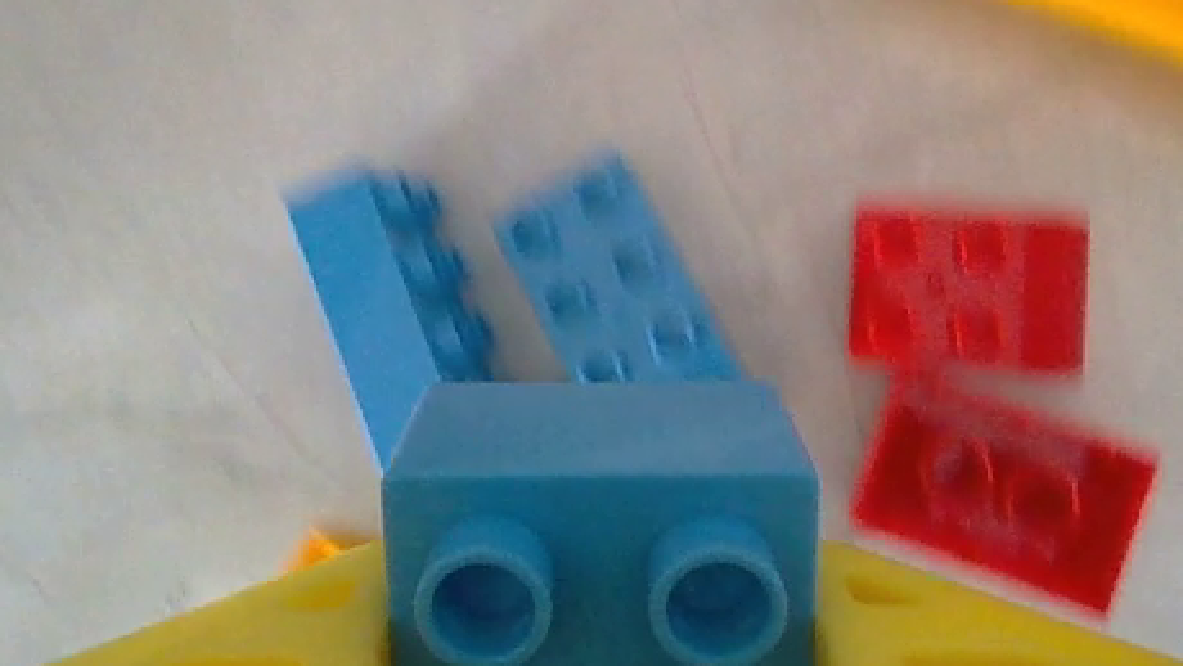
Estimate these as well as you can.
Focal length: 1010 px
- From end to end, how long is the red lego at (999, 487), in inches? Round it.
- It's 2 in long.
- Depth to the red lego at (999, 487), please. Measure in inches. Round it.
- It's about 7 in away.
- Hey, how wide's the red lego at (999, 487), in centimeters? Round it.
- 3 cm, roughly.
